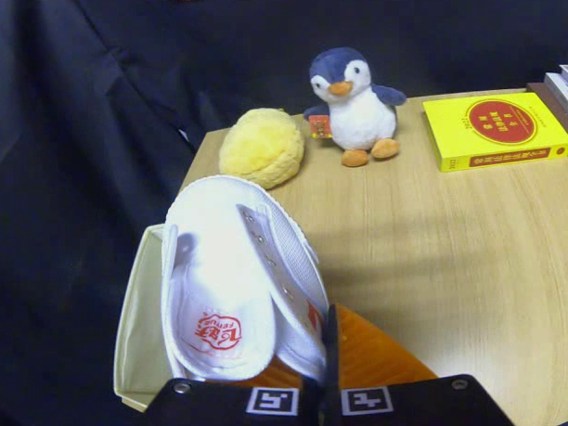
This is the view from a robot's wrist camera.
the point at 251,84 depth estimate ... 30.5 in
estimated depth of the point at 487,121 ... 16.9 in
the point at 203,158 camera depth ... 28.2 in
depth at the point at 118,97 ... 31.1 in
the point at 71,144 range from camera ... 29.3 in
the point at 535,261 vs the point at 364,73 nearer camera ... The point at 535,261
